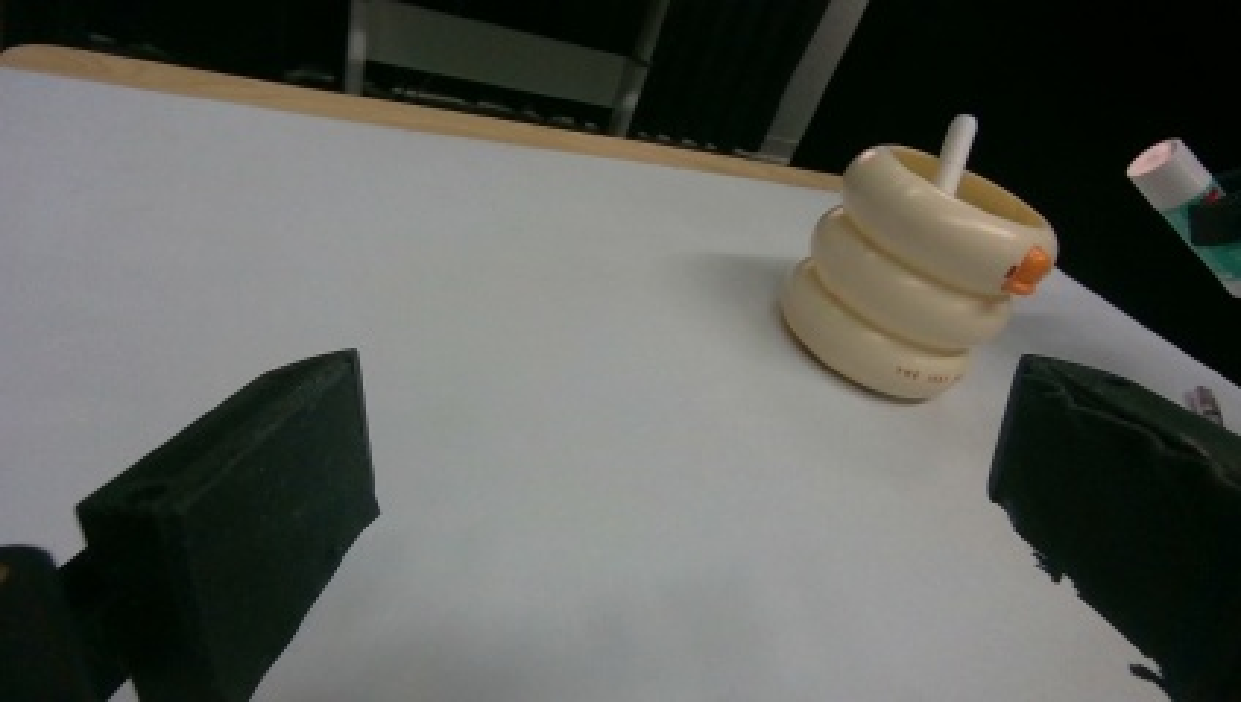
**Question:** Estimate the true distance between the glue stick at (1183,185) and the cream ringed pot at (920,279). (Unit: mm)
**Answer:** About 172 mm, straight-line.

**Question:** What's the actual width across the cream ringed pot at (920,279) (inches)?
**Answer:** That'd be about 3.9 in.

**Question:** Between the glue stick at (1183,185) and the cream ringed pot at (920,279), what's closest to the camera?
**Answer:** The cream ringed pot is the nearer one.

